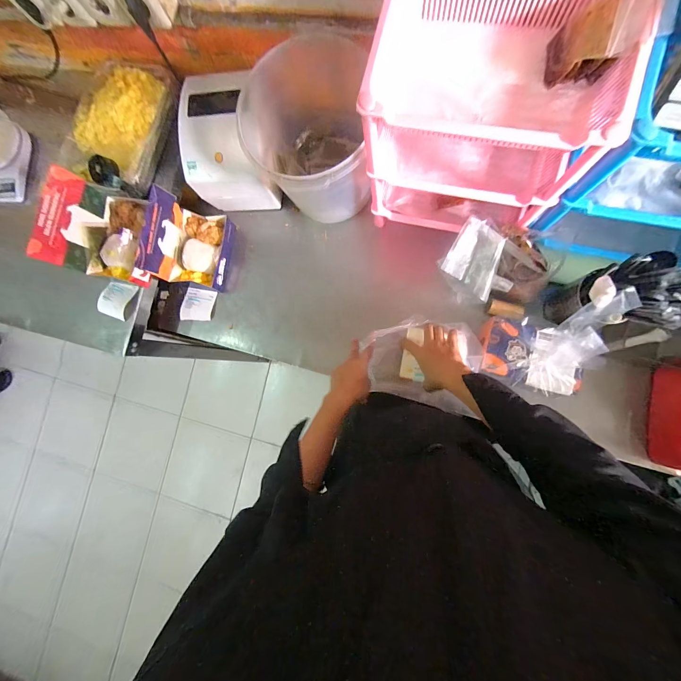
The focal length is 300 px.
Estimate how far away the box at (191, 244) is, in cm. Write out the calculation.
Edge pixels: (141, 229), (234, 249)
True span: about 21.8 cm
Span in pixels = sqrt((234 - 141)^2 + (249 - 229)^2) = 95 px
Distance from the camera = focal length * true span / span in pixels = 300 * 21.8 / 95 = 68.8 cm
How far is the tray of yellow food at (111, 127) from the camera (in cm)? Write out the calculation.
Edge pixels: (130, 63), (91, 181)
True span: about 27.4 cm
Span in pixels = sqrt((130 - 91)^2 + (181 - 63)^2) = 124 px
Distance from the camera = focal length * true span / span in pixels = 300 * 27.4 / 124 = 66.3 cm
